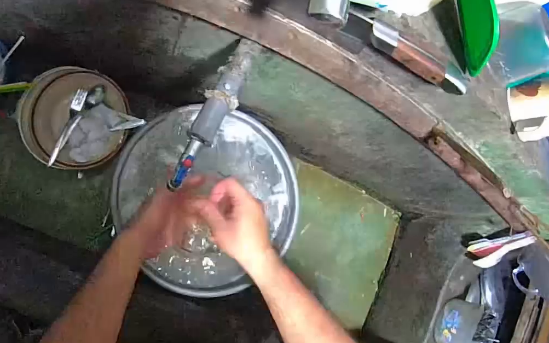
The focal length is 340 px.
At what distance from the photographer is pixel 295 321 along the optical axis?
399 millimetres

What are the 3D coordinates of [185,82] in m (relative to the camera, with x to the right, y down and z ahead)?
(-0.171, -0.182, 0.646)

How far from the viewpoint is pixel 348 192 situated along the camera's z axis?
0.996 metres

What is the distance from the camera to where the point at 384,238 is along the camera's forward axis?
3.444 ft

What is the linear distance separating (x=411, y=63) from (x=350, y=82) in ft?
0.341

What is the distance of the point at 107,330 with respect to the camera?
1.123ft

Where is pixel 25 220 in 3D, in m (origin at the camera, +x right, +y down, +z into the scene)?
(-0.590, 0.104, 0.641)

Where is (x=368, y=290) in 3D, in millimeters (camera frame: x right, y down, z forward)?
(321, 365, 1017)

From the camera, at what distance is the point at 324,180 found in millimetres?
969

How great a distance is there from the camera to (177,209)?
20.31 inches

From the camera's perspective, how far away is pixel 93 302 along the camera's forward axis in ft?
1.124

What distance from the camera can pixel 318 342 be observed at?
0.378 meters

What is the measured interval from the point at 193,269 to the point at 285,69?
1.353 feet

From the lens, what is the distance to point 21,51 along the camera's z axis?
0.783 m
